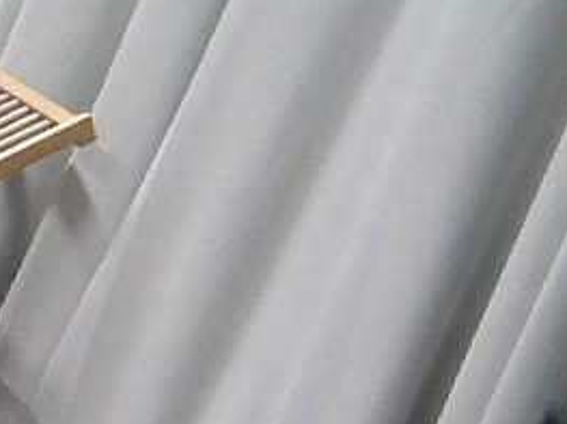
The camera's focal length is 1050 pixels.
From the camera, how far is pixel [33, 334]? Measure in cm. 97.4 cm
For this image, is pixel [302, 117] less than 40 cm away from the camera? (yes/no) no
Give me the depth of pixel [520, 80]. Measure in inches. 26.9 in
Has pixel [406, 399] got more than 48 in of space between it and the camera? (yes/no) no
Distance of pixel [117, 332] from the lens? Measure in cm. 88.3 cm
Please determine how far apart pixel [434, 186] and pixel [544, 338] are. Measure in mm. 134 mm
